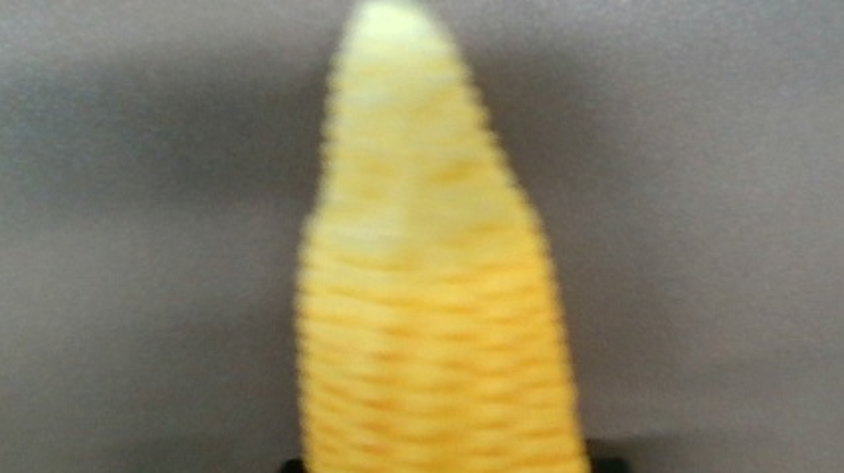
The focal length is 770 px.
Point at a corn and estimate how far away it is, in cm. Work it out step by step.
Pixel: (438, 410)
Endpoints: (301, 359), (560, 330)
Size in the image = sqrt((560 - 301)**2 + (359 - 330)**2) = 261 px
Physical size ~ 4.3 cm
Depth = focal length * physical size / size in the image = 770 * 4.3 / 261 = 12.7 cm
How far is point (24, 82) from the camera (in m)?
0.135
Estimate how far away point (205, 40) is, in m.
0.134
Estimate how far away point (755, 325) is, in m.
0.151
